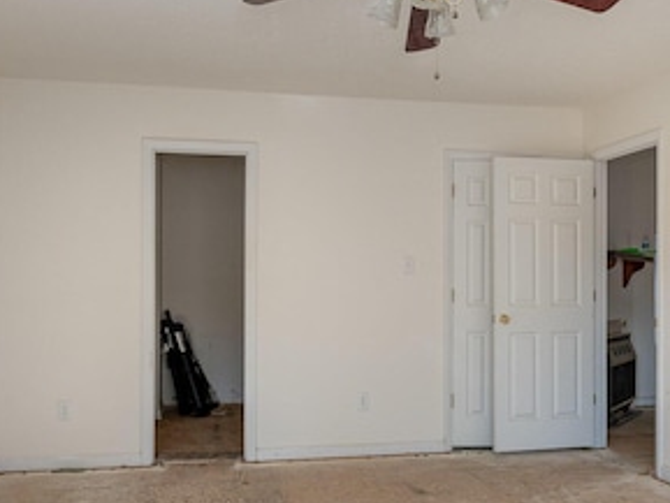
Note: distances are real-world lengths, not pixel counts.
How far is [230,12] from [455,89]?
183cm

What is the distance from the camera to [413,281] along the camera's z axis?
512 centimetres

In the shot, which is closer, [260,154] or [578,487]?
[578,487]

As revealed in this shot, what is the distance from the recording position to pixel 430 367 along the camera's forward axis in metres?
5.11

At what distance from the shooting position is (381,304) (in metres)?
5.07

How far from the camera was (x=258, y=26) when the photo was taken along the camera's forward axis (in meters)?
3.70

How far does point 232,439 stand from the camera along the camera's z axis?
5.54 m

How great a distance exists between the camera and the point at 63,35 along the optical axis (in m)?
3.91

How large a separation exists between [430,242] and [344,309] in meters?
0.76

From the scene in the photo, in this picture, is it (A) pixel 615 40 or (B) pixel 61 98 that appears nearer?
(A) pixel 615 40

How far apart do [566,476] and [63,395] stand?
10.3 ft

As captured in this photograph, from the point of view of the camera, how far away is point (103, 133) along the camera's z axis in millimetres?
4836

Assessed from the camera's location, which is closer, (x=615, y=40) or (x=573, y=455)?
(x=615, y=40)

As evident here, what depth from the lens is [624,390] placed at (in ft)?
20.2

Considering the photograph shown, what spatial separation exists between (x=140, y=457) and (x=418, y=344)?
195 centimetres

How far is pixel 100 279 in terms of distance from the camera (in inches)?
189

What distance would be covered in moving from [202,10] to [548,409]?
11.1 feet

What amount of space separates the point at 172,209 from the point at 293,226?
247cm

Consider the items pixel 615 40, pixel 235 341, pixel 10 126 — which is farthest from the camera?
pixel 235 341

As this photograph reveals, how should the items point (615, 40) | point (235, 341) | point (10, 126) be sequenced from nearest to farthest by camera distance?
point (615, 40) < point (10, 126) < point (235, 341)

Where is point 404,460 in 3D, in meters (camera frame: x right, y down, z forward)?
(0.47, 1.38, 4.89)

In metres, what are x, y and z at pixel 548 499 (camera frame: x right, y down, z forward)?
(1.16, 1.34, 3.96)

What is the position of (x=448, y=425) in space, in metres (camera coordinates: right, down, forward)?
(0.79, 1.20, 5.11)
